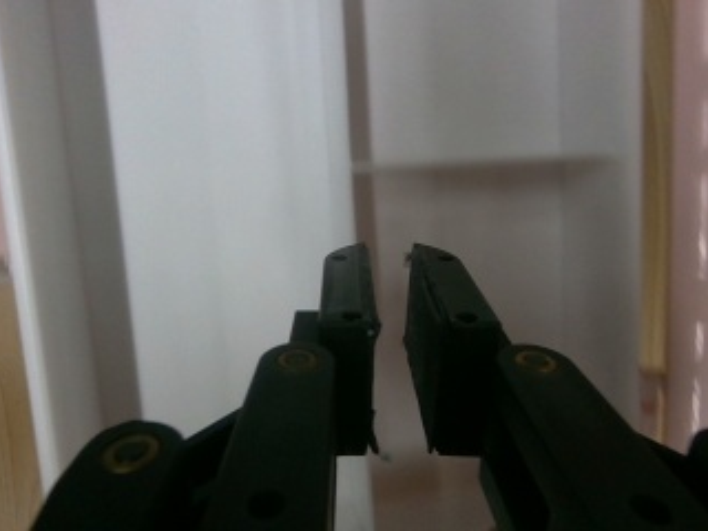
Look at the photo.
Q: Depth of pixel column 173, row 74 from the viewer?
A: Around 5.2 inches
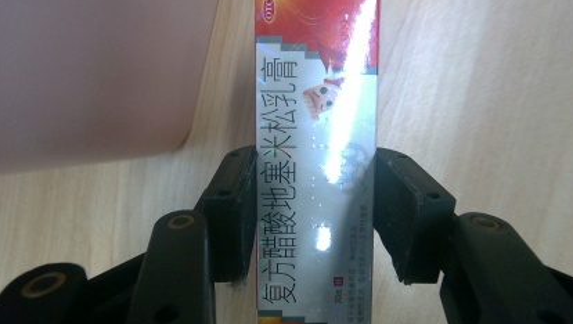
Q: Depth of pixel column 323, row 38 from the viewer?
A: Around 3.2 inches
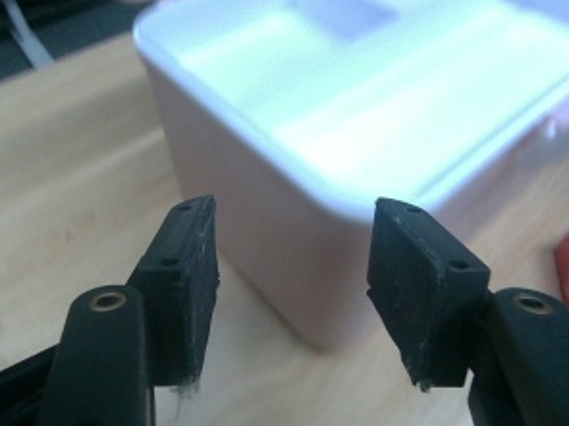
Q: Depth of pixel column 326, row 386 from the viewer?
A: Around 8.6 inches
